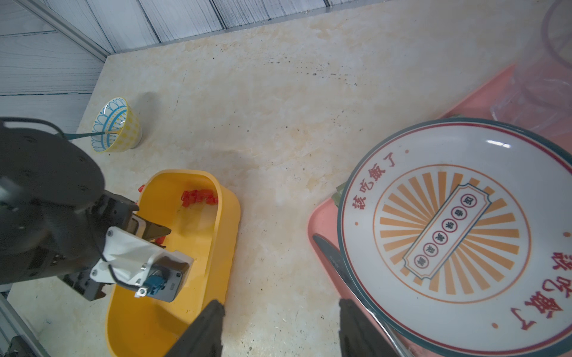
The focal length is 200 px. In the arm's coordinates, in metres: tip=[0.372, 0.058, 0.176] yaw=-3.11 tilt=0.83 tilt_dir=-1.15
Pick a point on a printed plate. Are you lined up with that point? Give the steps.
Printed plate: pixel (449, 235)
Going straight down, the gripper lands at: (334, 273)
Gap right in the picture: about 0.115 m
Gap up in the picture: about 0.039 m
Picture right, in the arm's axes = (cos(yaw), sin(yaw)) = (cos(-3.11), sin(-3.11)) = (-1.000, -0.032)
Picture up, in the arm's axes = (-sin(yaw), cos(yaw)) = (0.032, -1.000)
Move = gap right * picture right + gap up * picture up = 0.115 * (-1.000, -0.032) + 0.039 * (0.032, -1.000) = (-0.114, -0.043) m
New position = tip + move = (0.372, 0.058) + (-0.114, -0.043) = (0.258, 0.015) m
Length of the move = sqrt((-0.114)^2 + (-0.043)^2) = 0.122 m
Lined up (within 0.02 m)? 0.122 >= 0.02, so no
